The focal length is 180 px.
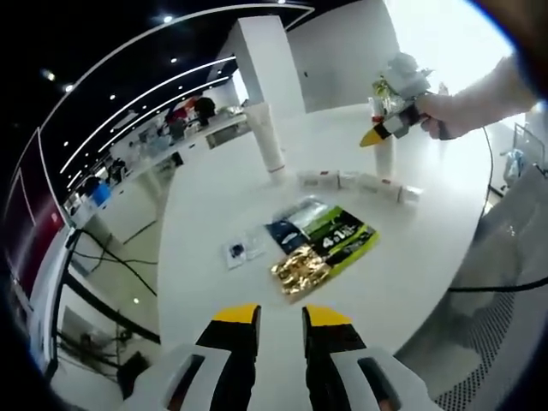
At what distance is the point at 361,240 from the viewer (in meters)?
0.23

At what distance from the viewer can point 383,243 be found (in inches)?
8.70

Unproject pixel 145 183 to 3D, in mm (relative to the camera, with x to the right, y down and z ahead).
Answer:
(-2130, -611, 2186)

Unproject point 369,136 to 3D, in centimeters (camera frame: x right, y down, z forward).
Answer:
(14.8, -14.7, 25.9)

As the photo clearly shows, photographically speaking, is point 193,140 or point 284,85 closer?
point 193,140

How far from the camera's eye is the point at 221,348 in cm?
6.1

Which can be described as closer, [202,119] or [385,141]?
[385,141]

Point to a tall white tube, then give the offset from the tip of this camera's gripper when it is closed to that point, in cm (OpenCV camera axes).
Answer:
(266, 137), offset (-3.0, -22.6, 21.7)

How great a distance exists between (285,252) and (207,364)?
0.685 ft

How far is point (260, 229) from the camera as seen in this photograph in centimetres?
30.6

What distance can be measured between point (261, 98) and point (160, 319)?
9.305 ft

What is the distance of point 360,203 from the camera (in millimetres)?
293

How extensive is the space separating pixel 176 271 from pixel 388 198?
40.1 cm

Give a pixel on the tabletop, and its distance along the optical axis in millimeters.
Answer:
(257, 197), 390 millimeters

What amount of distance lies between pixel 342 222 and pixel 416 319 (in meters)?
0.17

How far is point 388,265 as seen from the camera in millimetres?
196

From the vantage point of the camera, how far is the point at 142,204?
6.501ft

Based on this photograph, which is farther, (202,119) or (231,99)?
(231,99)

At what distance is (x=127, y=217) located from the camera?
1900 mm
